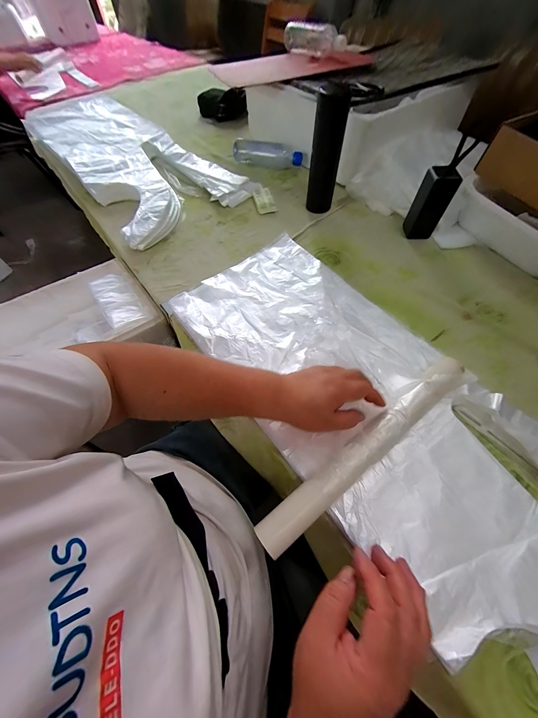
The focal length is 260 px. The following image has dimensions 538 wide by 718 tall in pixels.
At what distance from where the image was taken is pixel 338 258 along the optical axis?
584 mm

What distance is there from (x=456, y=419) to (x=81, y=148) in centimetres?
121.4

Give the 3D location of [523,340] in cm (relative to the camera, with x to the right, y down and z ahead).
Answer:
(44.8, -3.2, 46.2)

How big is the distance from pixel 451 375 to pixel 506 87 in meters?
1.33

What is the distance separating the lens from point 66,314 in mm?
662

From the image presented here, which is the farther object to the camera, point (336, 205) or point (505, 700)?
point (336, 205)

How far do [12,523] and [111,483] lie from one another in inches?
2.75

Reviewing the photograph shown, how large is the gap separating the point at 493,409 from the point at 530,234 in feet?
1.19

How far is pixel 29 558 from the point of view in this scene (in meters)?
0.16

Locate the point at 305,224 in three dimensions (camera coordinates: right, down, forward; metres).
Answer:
(0.088, -0.326, 0.637)

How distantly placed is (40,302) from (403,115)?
3.210 feet

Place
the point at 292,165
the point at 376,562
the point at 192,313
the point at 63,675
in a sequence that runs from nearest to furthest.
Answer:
the point at 63,675, the point at 376,562, the point at 192,313, the point at 292,165

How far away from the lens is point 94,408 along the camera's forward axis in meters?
0.26

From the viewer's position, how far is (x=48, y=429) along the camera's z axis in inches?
8.50

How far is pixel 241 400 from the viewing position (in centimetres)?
32.2

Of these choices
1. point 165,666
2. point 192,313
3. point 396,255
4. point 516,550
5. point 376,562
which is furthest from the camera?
point 396,255

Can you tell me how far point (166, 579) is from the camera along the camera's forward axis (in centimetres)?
20.8

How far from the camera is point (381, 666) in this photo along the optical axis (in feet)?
0.62

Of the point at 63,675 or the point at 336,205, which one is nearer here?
the point at 63,675

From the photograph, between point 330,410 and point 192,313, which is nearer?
point 330,410

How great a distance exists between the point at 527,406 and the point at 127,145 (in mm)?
1217

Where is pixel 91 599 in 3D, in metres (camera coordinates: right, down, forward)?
(-0.111, 0.151, 0.165)

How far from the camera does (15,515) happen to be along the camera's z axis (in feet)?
0.54
